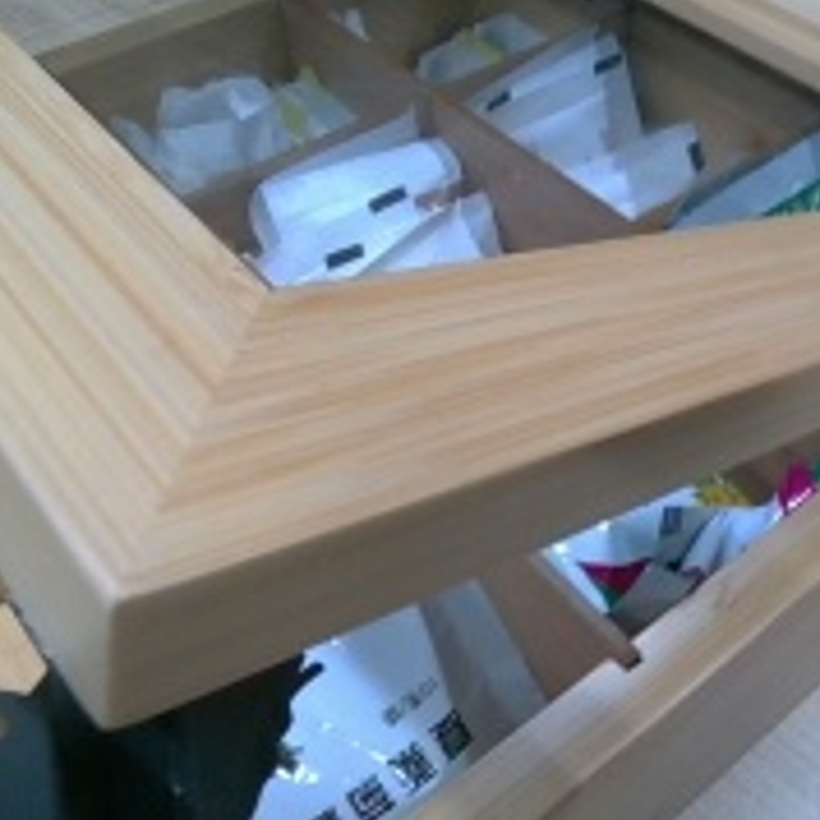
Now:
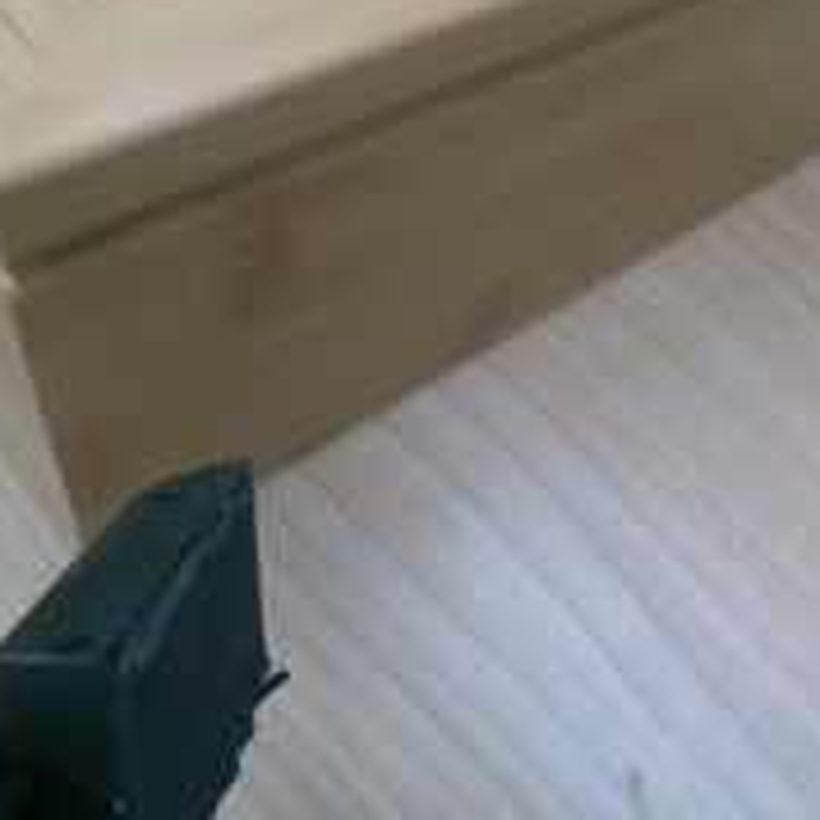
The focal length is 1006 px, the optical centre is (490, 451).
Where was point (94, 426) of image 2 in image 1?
out of view
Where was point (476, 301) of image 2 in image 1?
out of view
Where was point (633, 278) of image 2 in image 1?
[793, 725]
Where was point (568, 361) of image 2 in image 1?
out of view
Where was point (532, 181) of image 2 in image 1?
[672, 750]
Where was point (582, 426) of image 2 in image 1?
out of view
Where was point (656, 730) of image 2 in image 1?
out of view
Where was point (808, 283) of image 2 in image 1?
out of view
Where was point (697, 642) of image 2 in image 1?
out of view
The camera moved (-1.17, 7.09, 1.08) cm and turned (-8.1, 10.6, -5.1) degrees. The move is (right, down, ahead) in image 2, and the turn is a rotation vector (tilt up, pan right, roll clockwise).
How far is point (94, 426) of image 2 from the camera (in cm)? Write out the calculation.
In image 1: out of view, so can't triangulate
Estimated depth ≈ 13.1 cm
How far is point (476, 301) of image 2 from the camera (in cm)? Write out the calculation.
In image 1: out of view, so can't triangulate
Estimated depth ≈ 18.4 cm
